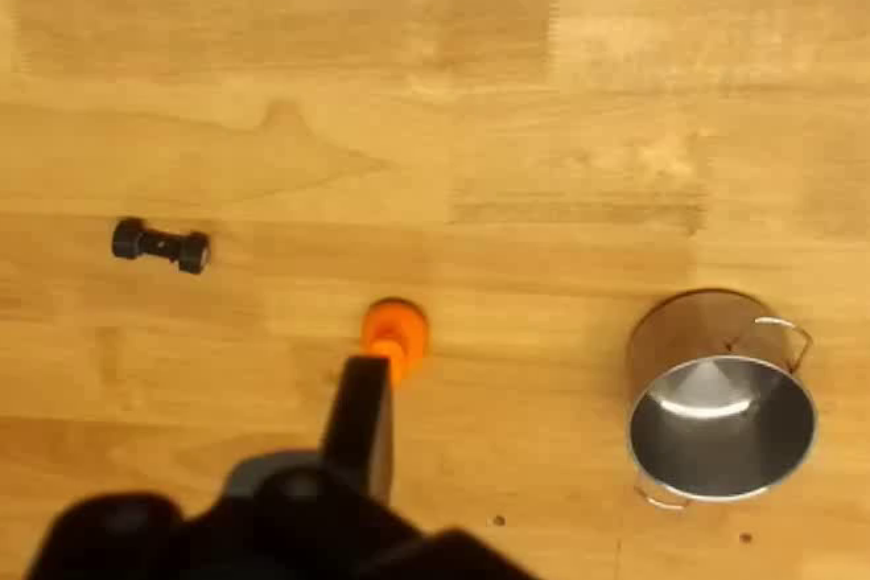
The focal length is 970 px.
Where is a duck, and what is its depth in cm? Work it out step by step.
Position in the image: (398, 336)
Edge pixels: (368, 307), (423, 362)
Size in the image = sqrt((423 - 368)^2 + (362 - 307)^2) = 78 px
Real size: about 4.5 cm
Depth = focal length * real size / size in the image = 970 * 4.5 / 78 = 56.0 cm
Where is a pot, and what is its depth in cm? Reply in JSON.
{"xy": [722, 430], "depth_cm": 55.6}
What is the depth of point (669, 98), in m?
0.475
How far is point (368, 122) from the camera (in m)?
0.499
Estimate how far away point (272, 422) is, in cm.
62.3
